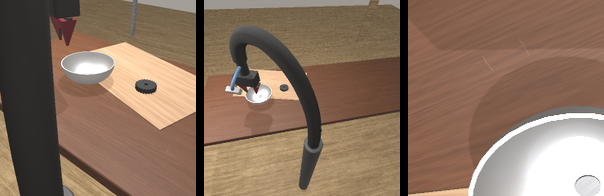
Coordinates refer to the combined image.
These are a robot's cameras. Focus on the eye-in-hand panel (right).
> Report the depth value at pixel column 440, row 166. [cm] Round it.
roughly 30 cm
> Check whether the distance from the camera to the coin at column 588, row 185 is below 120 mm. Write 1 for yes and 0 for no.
0
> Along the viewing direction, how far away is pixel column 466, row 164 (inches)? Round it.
roughly 11 in
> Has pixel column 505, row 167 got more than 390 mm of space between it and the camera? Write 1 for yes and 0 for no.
0
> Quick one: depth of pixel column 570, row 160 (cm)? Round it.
roughly 27 cm
